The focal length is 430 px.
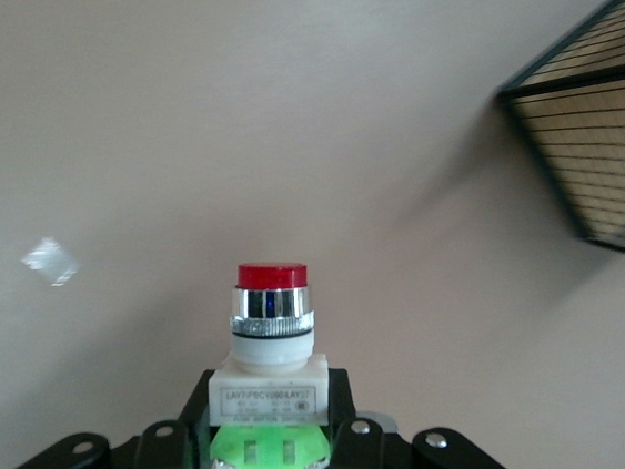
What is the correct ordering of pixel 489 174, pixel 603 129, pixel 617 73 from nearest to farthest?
1. pixel 617 73
2. pixel 603 129
3. pixel 489 174

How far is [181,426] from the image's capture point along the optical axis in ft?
0.388

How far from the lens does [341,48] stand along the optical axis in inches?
12.40

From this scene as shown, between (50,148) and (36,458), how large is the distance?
25.0cm

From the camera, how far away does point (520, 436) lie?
0.412 metres

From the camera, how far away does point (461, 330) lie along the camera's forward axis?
37.8 cm

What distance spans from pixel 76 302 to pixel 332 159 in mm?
221

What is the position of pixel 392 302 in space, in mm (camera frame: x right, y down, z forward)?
(67, 56, 361)

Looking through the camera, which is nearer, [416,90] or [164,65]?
[164,65]

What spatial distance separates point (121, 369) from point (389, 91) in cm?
29.8

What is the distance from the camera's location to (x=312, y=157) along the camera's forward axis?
0.327 m

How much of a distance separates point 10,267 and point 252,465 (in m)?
0.268

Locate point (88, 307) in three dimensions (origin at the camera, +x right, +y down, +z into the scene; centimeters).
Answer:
(-16.9, 5.5, 31.8)

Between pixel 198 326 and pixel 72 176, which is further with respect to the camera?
pixel 198 326

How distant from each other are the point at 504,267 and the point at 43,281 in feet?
1.208

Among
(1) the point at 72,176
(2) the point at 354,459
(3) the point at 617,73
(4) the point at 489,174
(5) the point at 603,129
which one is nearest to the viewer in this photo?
(2) the point at 354,459

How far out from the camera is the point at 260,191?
0.325 metres

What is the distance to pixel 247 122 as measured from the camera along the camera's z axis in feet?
1.028

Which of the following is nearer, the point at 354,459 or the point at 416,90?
the point at 354,459

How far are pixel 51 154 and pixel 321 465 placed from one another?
10.89 inches

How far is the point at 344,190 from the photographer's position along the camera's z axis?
336mm

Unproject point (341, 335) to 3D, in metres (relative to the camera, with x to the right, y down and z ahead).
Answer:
(0.024, 0.084, 0.359)

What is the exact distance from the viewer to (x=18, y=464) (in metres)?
0.332
